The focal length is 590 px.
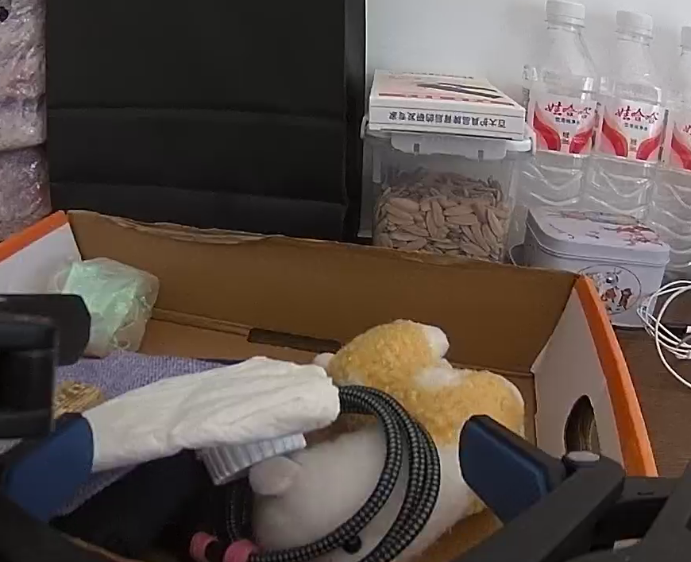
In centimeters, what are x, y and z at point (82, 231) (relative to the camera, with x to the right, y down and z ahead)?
(-17.5, -3.3, 36.6)

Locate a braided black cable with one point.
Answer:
[397,463]

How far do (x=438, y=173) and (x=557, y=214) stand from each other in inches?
4.22

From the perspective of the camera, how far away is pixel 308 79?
1.291 ft

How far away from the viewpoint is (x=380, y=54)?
0.484 m

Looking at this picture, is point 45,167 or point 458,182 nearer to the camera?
point 458,182

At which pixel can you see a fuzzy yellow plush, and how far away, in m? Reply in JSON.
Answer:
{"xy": [437, 383], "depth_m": 0.235}

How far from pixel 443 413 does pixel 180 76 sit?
1.057 feet

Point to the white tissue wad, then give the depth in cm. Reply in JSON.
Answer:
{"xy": [214, 407], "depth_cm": 18.6}

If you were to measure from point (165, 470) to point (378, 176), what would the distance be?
275 mm

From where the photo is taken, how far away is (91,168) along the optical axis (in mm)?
450

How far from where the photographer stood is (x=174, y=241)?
35.3cm

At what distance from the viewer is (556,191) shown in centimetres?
45.9

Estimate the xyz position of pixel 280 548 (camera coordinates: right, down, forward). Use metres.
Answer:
(-0.021, 0.093, 0.191)

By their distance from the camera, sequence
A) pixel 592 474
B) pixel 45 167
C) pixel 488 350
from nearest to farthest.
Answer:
pixel 592 474 → pixel 488 350 → pixel 45 167

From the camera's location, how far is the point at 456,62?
480 mm

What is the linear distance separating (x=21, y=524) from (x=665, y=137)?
0.512 metres

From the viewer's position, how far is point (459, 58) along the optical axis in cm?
47.8

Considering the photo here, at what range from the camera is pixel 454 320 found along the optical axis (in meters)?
0.336

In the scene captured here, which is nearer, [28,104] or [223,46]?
[223,46]
